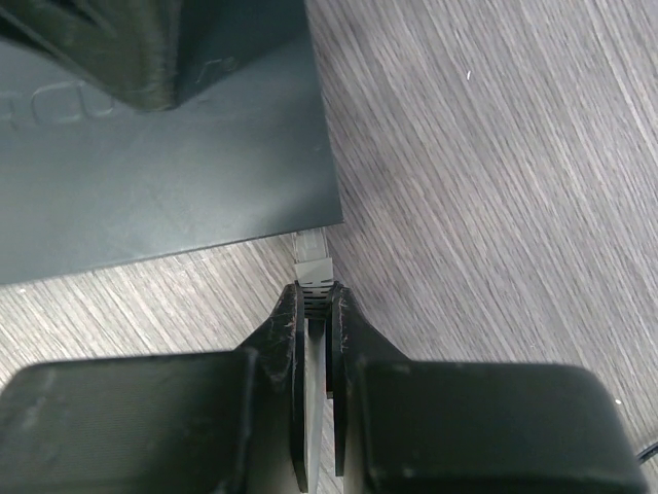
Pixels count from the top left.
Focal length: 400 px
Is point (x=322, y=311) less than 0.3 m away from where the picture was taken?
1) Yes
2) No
1) Yes
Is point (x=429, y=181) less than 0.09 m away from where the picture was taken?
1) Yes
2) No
2) No
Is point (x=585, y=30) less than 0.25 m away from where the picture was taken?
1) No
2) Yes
2) Yes
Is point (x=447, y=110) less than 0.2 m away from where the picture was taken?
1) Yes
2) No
1) Yes
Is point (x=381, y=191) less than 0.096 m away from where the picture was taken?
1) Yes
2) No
2) No
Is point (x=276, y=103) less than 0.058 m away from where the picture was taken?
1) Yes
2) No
2) No
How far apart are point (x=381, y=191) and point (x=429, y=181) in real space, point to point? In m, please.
0.019 m
